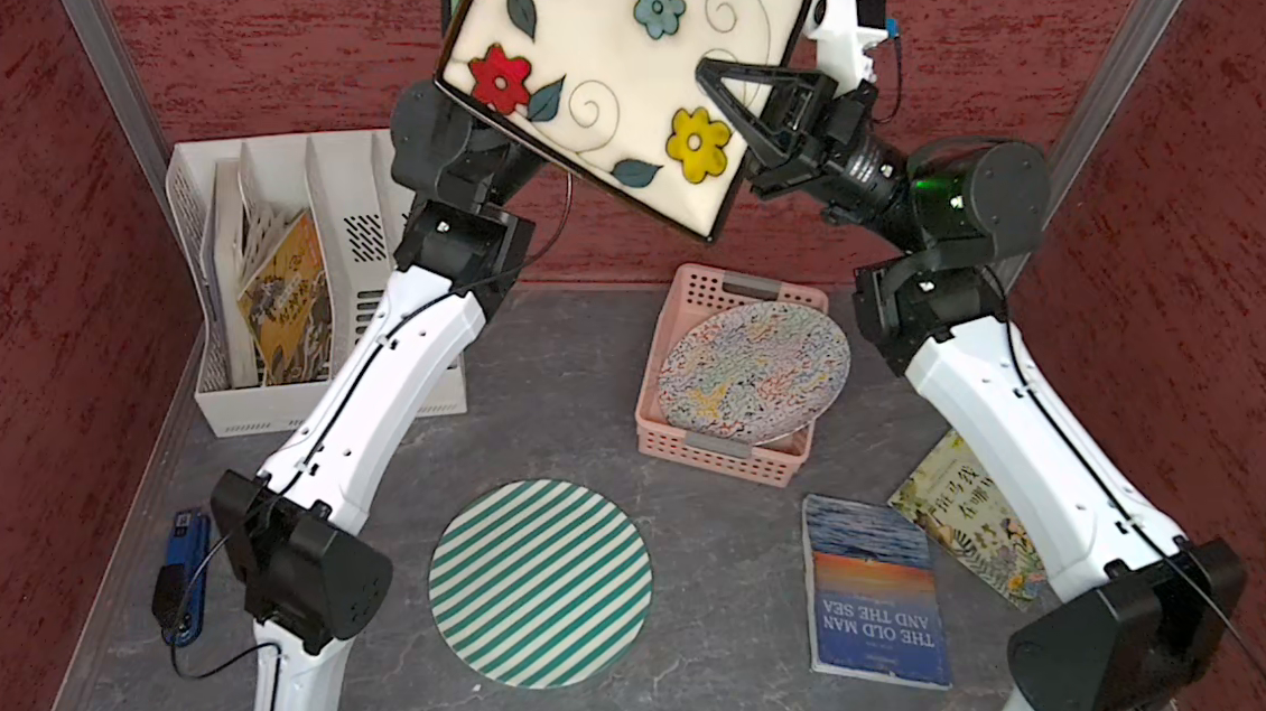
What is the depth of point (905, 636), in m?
0.89
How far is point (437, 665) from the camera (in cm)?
87.3
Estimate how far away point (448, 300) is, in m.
0.55
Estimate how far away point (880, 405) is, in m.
1.11
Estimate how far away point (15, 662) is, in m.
0.83
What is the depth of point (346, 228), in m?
1.14
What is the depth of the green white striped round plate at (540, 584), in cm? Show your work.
Edge pixels: (540, 477), (540, 692)
Real size ≈ 25.3 cm
Size in the image = 692 − 477 = 215 px
Focal length ≈ 810 px
Distance from the camera = focal length × real size ÷ size in the image = 810 × 25.3 ÷ 215 = 95.3 cm
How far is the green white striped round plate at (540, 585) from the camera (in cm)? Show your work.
Edge pixels: (428, 585), (653, 585)
Real size ≈ 25.7 cm
Size in the image = 653 − 428 = 225 px
Distance from the camera = focal length × real size ÷ size in the image = 810 × 25.7 ÷ 225 = 92.5 cm
